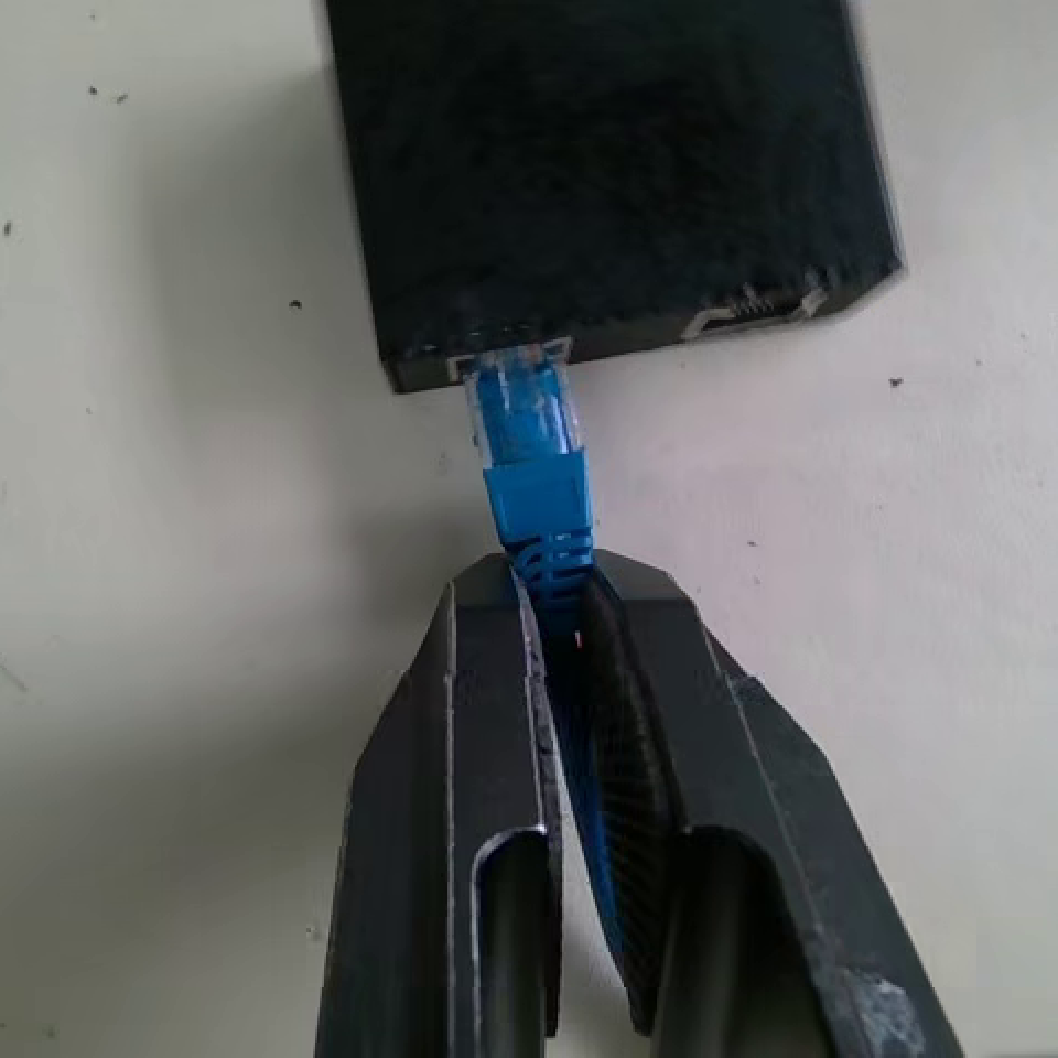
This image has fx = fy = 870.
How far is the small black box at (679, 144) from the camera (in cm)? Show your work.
Physical span ≈ 5.1 cm
Edges: (356, 197), (870, 114)
Span in pixels = √((870 - 356)² + (197 - 114)²) = 521 px
Distance = focal length × physical span / span in pixels = 870 × 5.1 / 521 = 8.5 cm
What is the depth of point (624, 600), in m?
0.083
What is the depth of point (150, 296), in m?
0.104
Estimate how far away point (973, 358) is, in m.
0.102
